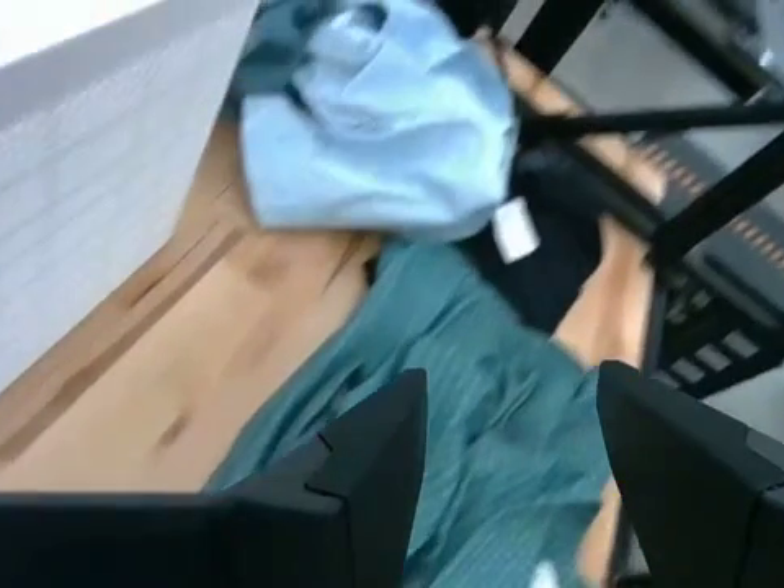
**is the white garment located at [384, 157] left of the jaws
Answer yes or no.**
Yes.

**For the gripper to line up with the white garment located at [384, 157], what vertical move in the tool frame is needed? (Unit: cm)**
Shift 1.9 centimetres up to line up.

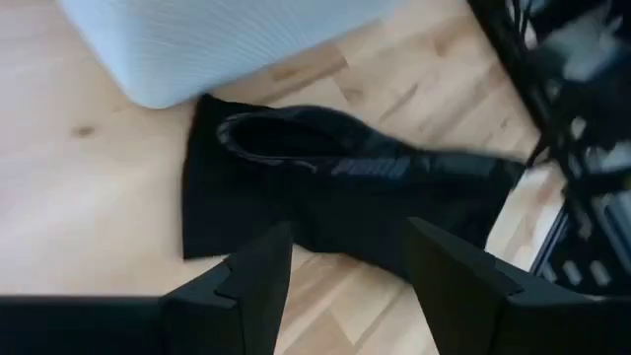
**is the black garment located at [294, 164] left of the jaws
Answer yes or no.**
Yes.

